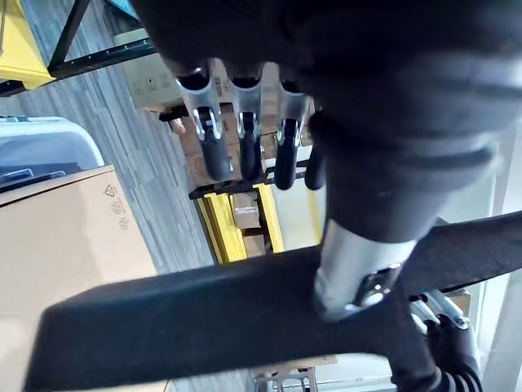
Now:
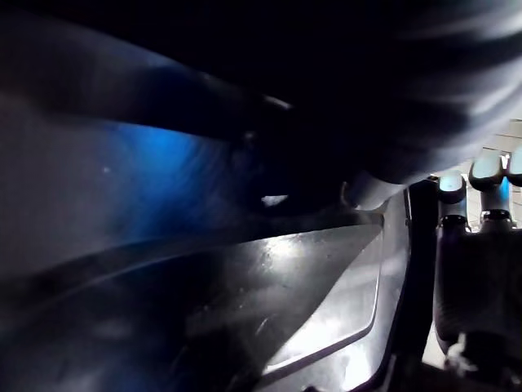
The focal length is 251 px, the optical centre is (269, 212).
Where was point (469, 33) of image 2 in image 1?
on the gripper
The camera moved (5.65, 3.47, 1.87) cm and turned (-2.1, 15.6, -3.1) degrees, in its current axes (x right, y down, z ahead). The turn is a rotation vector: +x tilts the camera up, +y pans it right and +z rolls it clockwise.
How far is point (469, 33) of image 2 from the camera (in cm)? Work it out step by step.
Match in image 1: it moves with the camera, so can't triangulate
Estimated depth: about 3.8 cm
